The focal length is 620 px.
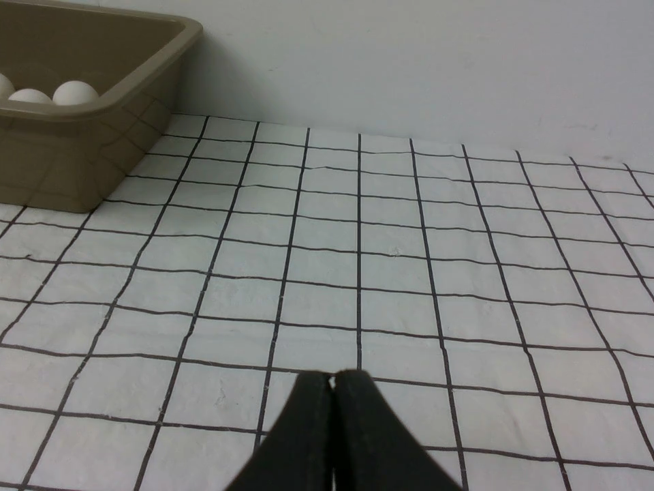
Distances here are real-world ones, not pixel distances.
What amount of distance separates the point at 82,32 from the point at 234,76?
0.445ft

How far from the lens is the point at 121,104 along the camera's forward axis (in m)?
0.382

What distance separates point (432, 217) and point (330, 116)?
169mm

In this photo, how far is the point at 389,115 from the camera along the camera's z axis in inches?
22.64

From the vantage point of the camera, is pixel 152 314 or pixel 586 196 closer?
pixel 152 314

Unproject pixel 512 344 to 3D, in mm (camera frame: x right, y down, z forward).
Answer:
(107, 57, 360)

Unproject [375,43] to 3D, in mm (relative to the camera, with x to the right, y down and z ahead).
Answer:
(41, -175, 541)

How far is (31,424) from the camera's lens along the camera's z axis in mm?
286

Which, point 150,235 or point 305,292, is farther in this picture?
point 150,235

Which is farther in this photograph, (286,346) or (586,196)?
(586,196)

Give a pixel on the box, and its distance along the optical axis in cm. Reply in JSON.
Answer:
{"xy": [69, 157], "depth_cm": 40.0}

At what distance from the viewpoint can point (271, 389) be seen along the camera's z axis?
315mm

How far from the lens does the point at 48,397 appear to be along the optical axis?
29.9 centimetres

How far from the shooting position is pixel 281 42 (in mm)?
550

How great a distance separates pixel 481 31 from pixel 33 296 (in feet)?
1.320

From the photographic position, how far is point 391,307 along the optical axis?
37.7 cm

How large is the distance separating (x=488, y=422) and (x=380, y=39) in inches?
13.85

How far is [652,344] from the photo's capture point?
369 millimetres
